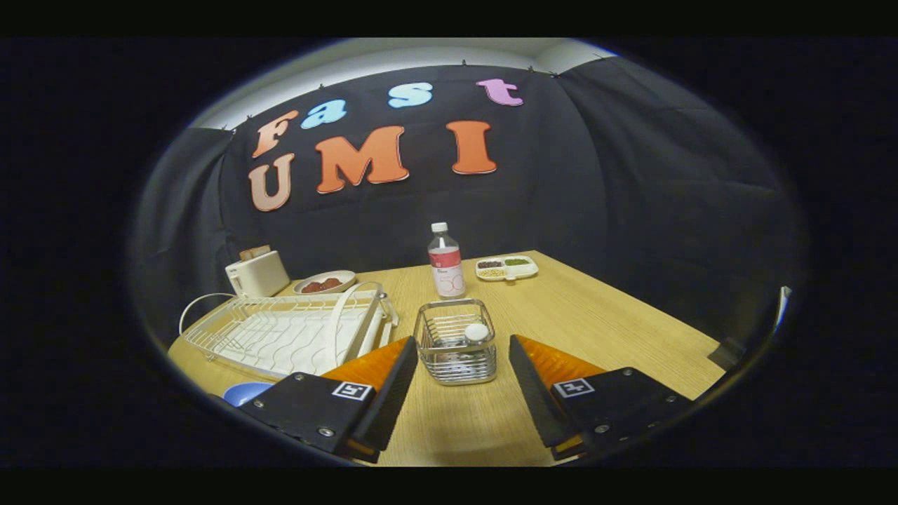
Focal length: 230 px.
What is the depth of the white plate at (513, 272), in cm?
60.3
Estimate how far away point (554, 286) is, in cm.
46.8
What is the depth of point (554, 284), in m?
0.479
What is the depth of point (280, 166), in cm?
64.2
